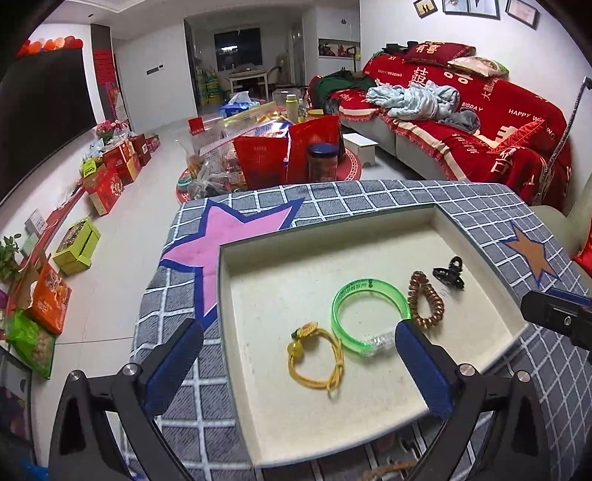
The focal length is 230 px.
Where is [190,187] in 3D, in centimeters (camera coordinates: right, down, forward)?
(-34.4, -17.8, 68.8)

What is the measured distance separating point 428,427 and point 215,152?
767 millimetres

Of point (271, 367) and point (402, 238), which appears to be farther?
point (402, 238)

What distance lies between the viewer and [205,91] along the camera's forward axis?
428.6cm

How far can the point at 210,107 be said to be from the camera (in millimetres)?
4164

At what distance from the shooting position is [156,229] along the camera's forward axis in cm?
126.3

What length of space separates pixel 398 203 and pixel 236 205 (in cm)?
26.1

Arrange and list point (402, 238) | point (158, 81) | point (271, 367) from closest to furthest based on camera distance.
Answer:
point (271, 367) < point (402, 238) < point (158, 81)

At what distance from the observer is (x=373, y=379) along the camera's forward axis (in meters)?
0.159

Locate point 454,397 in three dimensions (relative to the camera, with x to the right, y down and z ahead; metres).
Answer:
(0.053, 0.051, 0.050)

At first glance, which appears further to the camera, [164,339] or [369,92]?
[369,92]

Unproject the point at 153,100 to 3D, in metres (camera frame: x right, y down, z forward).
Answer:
(-2.668, -2.672, 3.150)

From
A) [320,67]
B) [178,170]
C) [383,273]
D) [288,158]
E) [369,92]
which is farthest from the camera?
[320,67]

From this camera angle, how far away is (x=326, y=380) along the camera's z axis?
0.532 ft

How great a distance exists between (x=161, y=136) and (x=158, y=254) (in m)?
3.156

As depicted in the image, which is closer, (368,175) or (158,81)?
(368,175)

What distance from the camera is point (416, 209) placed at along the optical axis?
0.279 m

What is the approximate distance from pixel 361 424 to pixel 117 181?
2.417 metres

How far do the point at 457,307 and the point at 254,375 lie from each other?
0.216 meters

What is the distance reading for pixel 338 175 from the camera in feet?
2.677

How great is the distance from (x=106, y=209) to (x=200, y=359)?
2008 millimetres

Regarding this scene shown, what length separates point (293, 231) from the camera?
0.828ft

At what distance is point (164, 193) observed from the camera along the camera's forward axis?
1.598m
